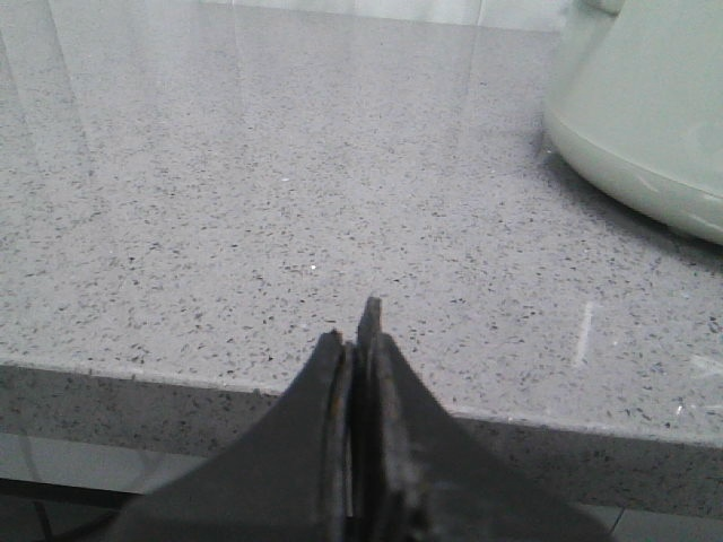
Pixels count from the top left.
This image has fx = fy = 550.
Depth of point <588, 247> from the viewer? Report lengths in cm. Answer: approx. 26.8 cm
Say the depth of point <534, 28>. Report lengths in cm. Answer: approx. 72.0 cm
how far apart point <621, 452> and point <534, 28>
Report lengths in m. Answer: approx. 0.659 m
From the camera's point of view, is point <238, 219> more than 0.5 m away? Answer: no
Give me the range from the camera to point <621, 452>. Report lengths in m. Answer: approx. 0.177 m
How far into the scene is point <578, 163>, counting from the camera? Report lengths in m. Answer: approx. 0.298 m
